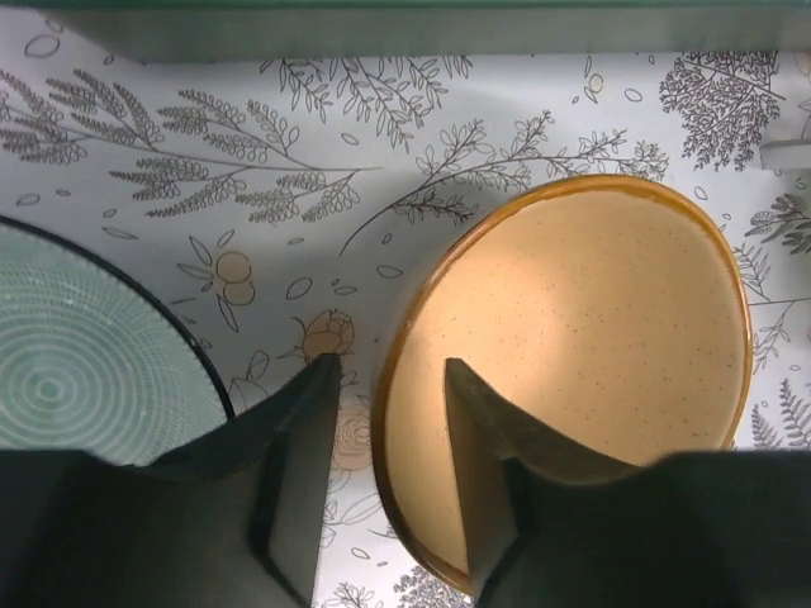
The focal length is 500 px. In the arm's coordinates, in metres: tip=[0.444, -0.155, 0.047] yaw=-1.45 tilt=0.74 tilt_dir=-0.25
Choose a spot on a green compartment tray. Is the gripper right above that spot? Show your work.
Green compartment tray: pixel (147, 31)
Spot straight below the gripper: (369, 346)
Gap right in the picture ≈ -0.057 m
Gap up in the picture ≈ 0.083 m
Picture right, in the arm's axes = (cos(yaw), sin(yaw)) = (cos(-1.45), sin(-1.45)) = (0.121, -0.993)
Picture up, in the arm's axes = (-sin(yaw), cos(yaw)) = (0.993, 0.121)
Move = gap right * picture right + gap up * picture up = -0.057 * (0.121, -0.993) + 0.083 * (0.993, 0.121) = (0.076, 0.067) m
Goal = tip + move = (0.444, -0.155) + (0.076, 0.067) = (0.520, -0.088) m
Distance to move = sqrt(0.076^2 + 0.067^2) = 0.101 m
Lined up (within 0.02 m)? 0.101 >= 0.02, so no
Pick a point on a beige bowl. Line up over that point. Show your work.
Beige bowl: pixel (592, 298)
Spot straight below the gripper: (369, 346)
Gap right in the picture ≈ 0.068 m
Gap up in the picture ≈ 0.019 m
Picture right, in the arm's axes = (cos(yaw), sin(yaw)) = (cos(-1.45), sin(-1.45)) = (0.121, -0.993)
Picture up, in the arm's axes = (-sin(yaw), cos(yaw)) = (0.993, 0.121)
Move = gap right * picture right + gap up * picture up = 0.068 * (0.121, -0.993) + 0.019 * (0.993, 0.121) = (0.027, -0.065) m
Goal = tip + move = (0.444, -0.155) + (0.027, -0.065) = (0.471, -0.220) m
Distance to move = sqrt(0.027^2 + (-0.065)^2) = 0.070 m
Lined up before the move (within 0.02 m)? 0.070 >= 0.02, so no
